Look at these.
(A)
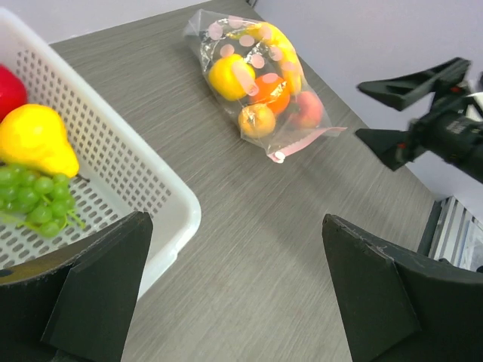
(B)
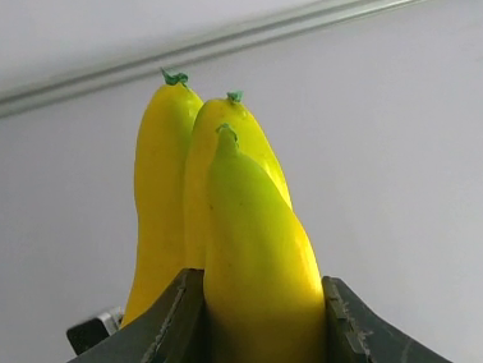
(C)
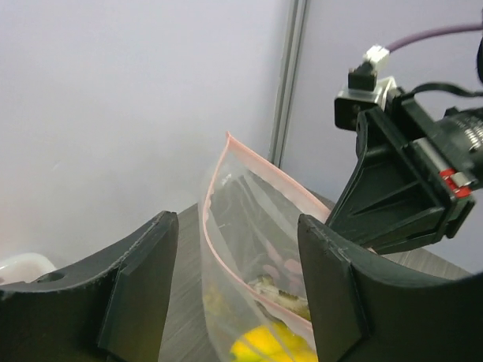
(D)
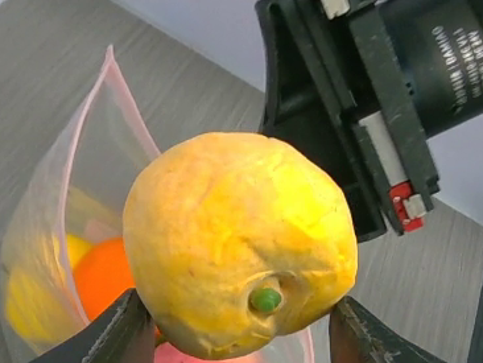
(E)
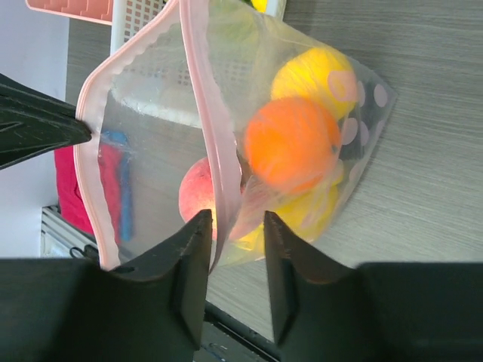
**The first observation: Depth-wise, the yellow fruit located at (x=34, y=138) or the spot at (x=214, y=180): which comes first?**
yellow fruit located at (x=34, y=138)

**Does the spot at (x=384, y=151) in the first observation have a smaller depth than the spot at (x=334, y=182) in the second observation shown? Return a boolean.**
true

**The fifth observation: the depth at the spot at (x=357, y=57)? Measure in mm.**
372

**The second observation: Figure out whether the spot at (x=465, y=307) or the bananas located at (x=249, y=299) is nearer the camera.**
bananas located at (x=249, y=299)

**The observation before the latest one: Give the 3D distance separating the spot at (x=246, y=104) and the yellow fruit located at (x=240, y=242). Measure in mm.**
588

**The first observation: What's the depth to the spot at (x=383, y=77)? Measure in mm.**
685

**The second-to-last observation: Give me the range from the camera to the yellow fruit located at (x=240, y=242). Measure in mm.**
117

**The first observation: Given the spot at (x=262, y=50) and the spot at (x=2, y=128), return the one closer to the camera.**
spot at (x=2, y=128)

